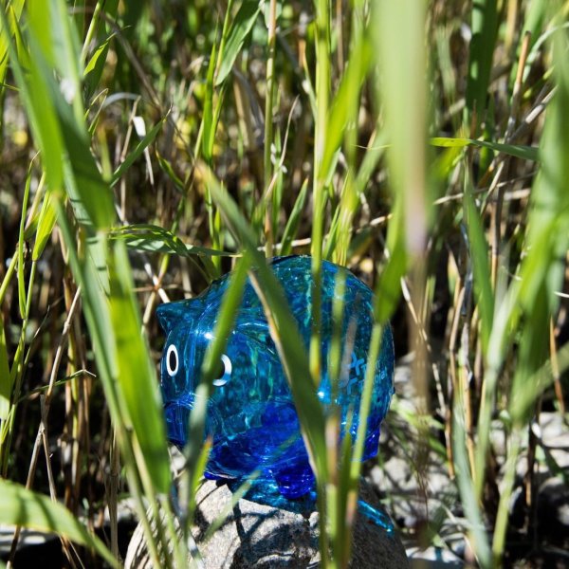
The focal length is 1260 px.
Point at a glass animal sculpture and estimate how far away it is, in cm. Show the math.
Position in the image: (264, 383)
Opposite edges: (214, 478), (338, 267)
Span in the image = √((338 - 214)² + (478 - 267)²) = 245 px
Real span ≈ 10.9 cm
Depth = focal length × real span / span in the image = 1260 × 10.9 / 245 = 56.1 cm
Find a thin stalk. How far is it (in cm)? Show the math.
Position in the image: (505, 499)
Opposite edges: (495, 566), (517, 429)
Span in the image = √((517 - 495)² + (566 - 429)²) = 139 px
Real span ≈ 4.9 cm
Depth = focal length × real span / span in the image = 1260 × 4.9 / 139 = 44.4 cm
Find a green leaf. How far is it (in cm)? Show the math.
Position in the image: (137, 371)
Opposite edges: (115, 244), (162, 492)
Span in the image = √((162 - 115)² + (492 - 244)²) = 252 px
Real span ≈ 8.4 cm
Depth = focal length × real span / span in the image = 1260 × 8.4 / 252 = 42.0 cm
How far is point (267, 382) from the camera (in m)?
0.554
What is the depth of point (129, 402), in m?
0.417
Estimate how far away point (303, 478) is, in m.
0.577
